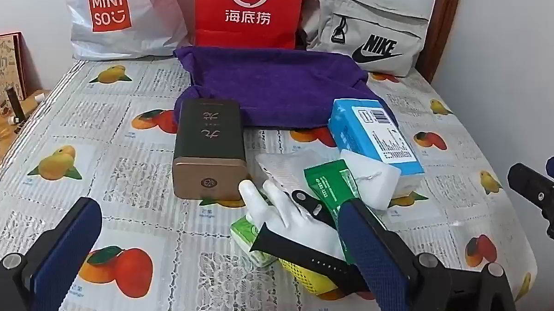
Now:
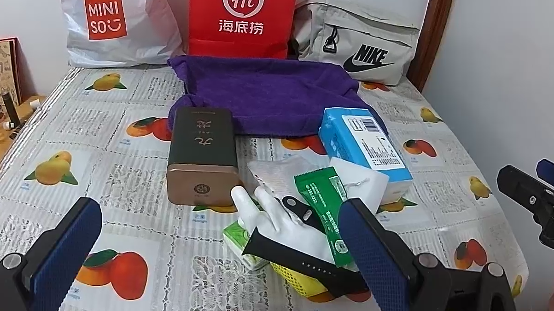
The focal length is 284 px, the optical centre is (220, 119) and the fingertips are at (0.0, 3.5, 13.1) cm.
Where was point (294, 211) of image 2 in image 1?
[304, 206]
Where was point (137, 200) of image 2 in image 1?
[142, 195]
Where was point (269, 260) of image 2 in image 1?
[278, 256]
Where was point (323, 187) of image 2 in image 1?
[333, 181]
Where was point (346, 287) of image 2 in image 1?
[355, 285]
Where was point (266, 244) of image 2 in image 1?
[275, 240]
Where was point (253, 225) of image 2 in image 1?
[262, 220]
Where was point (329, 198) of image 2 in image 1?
[340, 192]
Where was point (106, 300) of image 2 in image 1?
[110, 298]
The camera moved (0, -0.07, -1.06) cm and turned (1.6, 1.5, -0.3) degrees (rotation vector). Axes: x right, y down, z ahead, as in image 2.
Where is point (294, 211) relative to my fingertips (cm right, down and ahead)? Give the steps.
Match in image 1: (304, 206)
Lens distortion: small
With the camera's turn undone = (304, 206) rotated by (-1.6, -1.5, 0.3) degrees = (296, 214)
Disparity in y = 214 − 211 = 3 px, too small to triangulate
Depth ≈ 28.2 cm
Right of the camera ≈ 7.8 cm
Down from the camera ≈ 9.8 cm
From the fingertips = (right, down, depth) − fingertips = (7.8, 9.8, 28.2) − (0.0, 3.5, 13.1) = (7.8, 6.3, 15.1) cm
Between the fingers? no
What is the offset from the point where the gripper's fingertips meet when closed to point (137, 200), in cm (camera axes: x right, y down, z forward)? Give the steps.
Match in image 1: (142, 195)
Lens distortion: small
With the camera's turn undone = (142, 195) rotated by (-1.6, -1.5, 0.3) degrees = (133, 204)
Disparity in x = 133 − 137 = -4 px, too small to triangulate
Depth ≈ 32.7 cm
Right of the camera ≈ -10.2 cm
Down from the camera ≈ 10.0 cm
From the fingertips = (right, down, depth) − fingertips = (-10.2, 10.0, 32.7) − (0.0, 3.5, 13.1) = (-10.2, 6.5, 19.6) cm
Between the fingers? no
